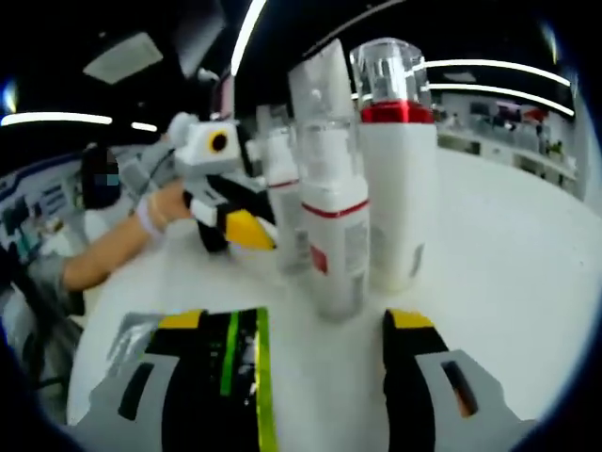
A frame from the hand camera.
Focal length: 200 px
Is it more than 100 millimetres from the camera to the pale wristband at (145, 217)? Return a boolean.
true
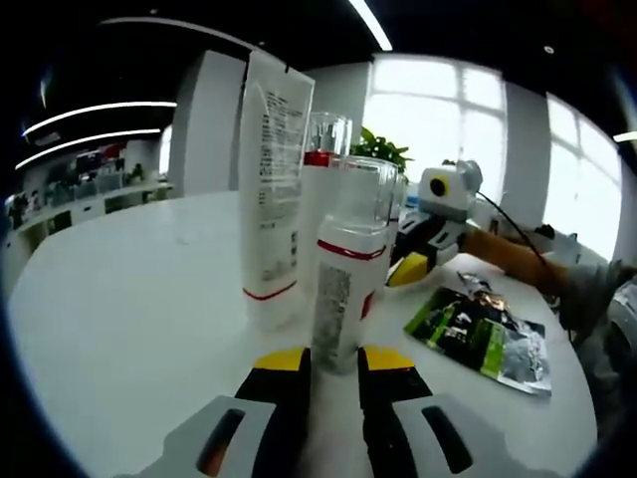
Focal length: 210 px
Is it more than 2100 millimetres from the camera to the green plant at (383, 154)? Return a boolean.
false
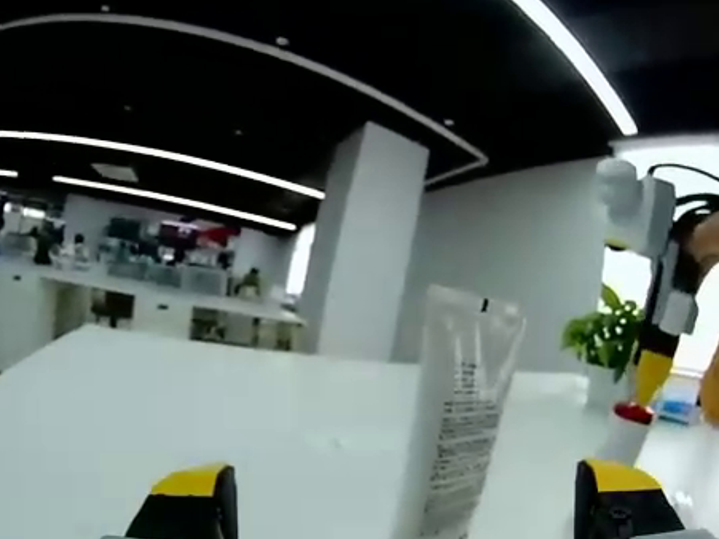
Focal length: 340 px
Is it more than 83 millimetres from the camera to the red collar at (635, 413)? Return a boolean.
true
